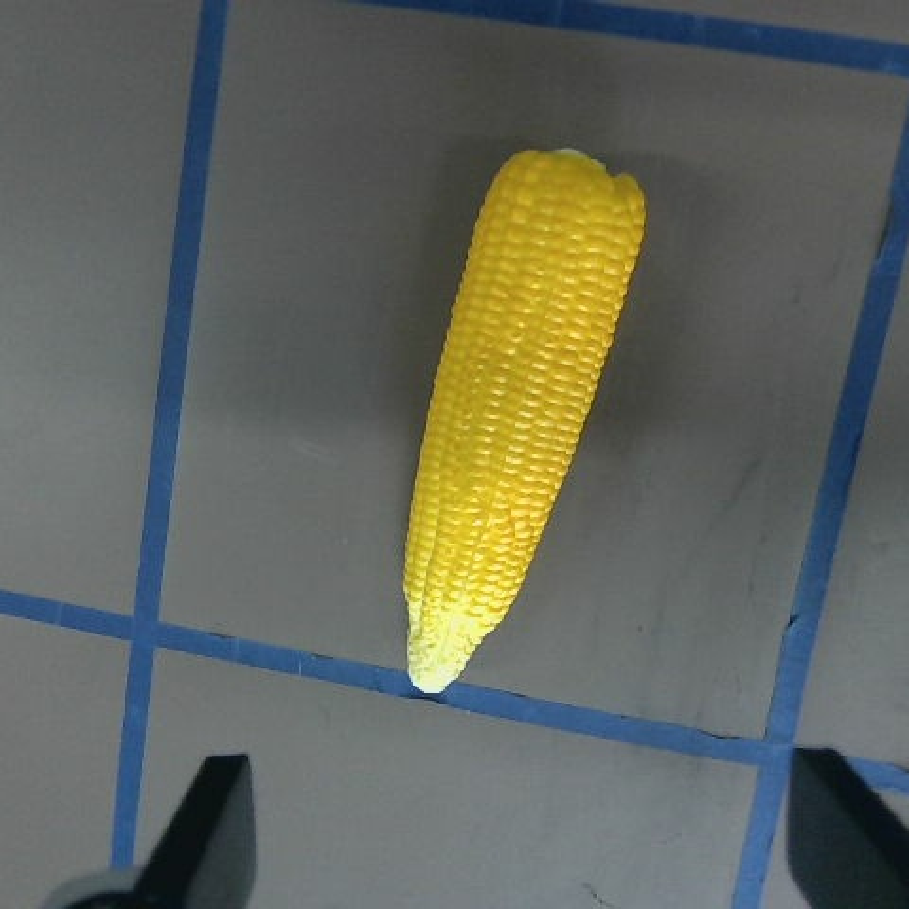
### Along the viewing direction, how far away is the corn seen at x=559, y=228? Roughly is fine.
0.25 m

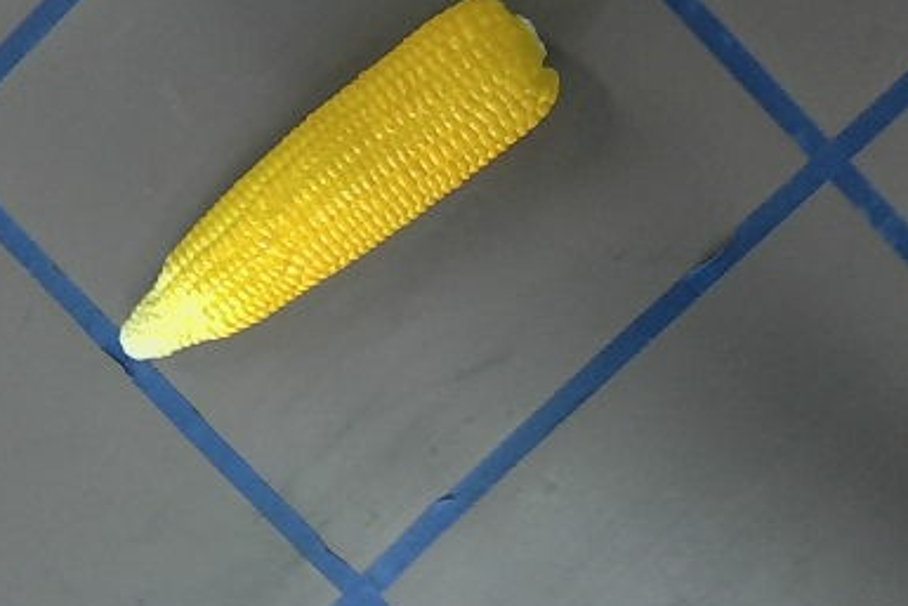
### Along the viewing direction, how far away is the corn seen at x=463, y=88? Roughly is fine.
0.35 m

